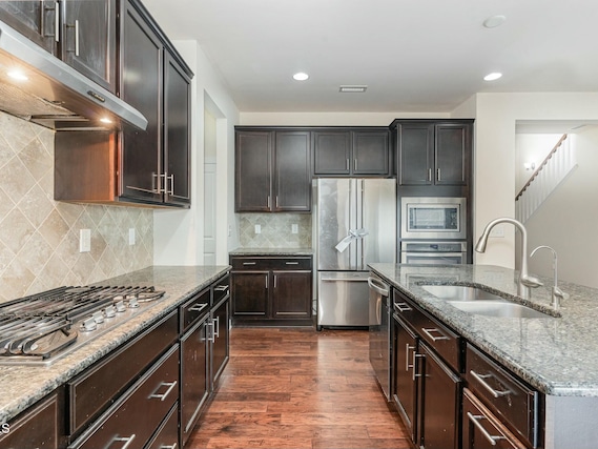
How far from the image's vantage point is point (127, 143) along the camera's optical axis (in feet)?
5.71

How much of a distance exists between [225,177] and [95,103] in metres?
2.60

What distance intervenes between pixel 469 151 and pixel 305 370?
3.10m

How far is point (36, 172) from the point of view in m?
1.61

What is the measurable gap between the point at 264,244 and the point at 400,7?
3.16m

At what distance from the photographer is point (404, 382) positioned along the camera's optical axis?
6.28ft

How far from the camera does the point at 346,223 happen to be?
3923 mm

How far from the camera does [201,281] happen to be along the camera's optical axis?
2110 millimetres

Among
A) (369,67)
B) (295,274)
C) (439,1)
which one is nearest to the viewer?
(439,1)

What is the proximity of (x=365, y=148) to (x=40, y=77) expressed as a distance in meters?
3.67

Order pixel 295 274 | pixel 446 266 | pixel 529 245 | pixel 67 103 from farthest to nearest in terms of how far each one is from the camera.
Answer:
pixel 529 245 > pixel 295 274 > pixel 446 266 > pixel 67 103

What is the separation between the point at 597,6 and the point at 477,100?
1635 mm

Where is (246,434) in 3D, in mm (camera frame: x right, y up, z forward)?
(-312, -1258, 2025)

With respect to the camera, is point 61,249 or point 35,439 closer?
point 35,439

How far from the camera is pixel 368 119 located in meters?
4.62

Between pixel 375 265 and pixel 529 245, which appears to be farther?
pixel 529 245

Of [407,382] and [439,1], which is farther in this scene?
[439,1]

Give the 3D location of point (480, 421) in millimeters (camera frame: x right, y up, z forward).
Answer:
(600, -647, 1085)

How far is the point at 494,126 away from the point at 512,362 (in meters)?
3.75

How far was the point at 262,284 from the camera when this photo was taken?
13.2 feet

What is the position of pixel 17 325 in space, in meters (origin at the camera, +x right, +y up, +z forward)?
(-0.90, -0.32, 1.11)

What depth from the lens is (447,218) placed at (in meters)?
3.94

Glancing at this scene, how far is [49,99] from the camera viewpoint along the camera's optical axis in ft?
4.09
